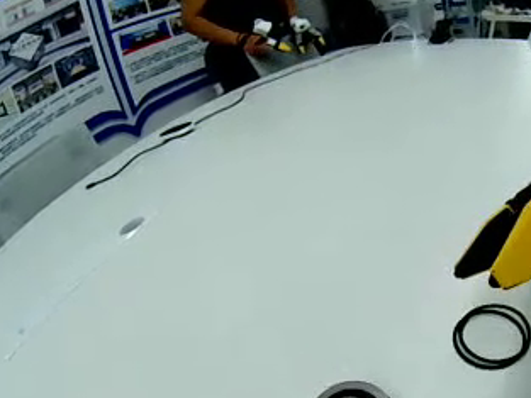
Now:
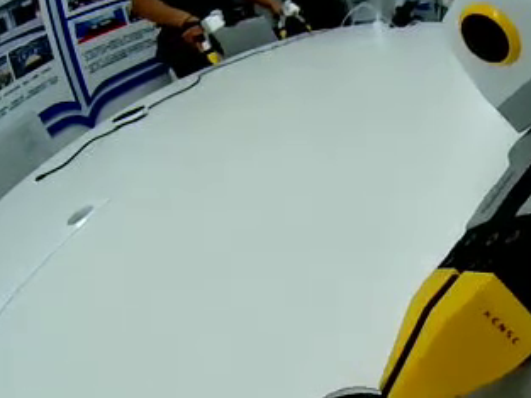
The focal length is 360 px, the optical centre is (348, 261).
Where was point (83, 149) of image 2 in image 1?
[133, 161]
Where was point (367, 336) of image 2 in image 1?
[376, 337]
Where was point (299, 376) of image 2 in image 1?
[317, 368]
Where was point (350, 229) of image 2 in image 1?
[372, 247]
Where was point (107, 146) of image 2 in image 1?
[157, 159]
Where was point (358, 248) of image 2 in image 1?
[377, 263]
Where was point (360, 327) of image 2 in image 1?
[371, 330]
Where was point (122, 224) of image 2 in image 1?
[173, 234]
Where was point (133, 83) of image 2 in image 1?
[179, 94]
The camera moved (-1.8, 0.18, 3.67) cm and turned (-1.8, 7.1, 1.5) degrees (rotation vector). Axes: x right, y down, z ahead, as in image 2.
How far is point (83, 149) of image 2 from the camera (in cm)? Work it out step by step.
Match in image 1: (133, 161)
Lens distortion: too large to triangulate
Estimated depth ~ 60.5 cm
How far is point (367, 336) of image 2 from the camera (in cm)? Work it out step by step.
Match in image 1: (376, 337)
Lens distortion: small
Without the rotation = (376, 337) rotated by (1.8, -7.1, -1.5) degrees = (333, 325)
Shift in x = 333 - 367 = -34 px
Pixels from centre = 333 - 348 = -15 px
Depth = (focal length * move right - pixels from centre * move ahead) / shift = (360 * (-1.8) - (-15) * 3.67) / (-34) = (-648 - (-55.05)) / (-34) = -592.95 / (-34) = 17.4 cm
